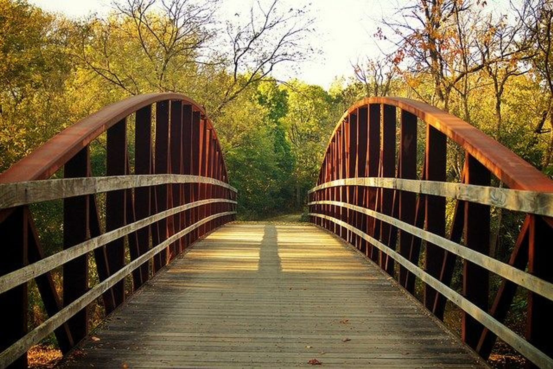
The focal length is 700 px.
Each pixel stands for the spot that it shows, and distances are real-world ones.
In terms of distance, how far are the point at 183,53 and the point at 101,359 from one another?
917 inches

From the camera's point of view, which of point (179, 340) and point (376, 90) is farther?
point (376, 90)

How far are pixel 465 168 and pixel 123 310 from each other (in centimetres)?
300

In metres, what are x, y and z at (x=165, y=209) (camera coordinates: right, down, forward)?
(-1.31, 0.30, 8.28)

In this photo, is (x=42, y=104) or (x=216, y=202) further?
(x=42, y=104)

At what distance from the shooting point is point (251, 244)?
11.7 meters

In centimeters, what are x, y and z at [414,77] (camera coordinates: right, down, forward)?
(356, -275, 1817)

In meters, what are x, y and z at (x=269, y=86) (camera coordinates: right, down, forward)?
(-0.71, -10.30, 74.19)

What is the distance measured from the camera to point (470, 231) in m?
4.90

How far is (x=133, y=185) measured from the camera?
6.16 m

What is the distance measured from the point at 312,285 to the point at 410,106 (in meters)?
2.09

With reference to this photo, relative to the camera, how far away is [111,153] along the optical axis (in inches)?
236

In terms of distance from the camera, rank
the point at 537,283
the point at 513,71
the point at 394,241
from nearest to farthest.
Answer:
the point at 537,283 < the point at 394,241 < the point at 513,71

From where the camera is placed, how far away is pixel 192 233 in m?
11.4

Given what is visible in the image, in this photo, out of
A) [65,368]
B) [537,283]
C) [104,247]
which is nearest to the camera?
[537,283]

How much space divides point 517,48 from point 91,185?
12.3m

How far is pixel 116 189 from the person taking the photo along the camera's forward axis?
5590 mm

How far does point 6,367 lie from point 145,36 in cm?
2570

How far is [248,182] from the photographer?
49875 mm

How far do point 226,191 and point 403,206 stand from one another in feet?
49.1

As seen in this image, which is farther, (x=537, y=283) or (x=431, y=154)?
(x=431, y=154)

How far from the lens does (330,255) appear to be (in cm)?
986

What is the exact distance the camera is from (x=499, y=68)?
52.3ft
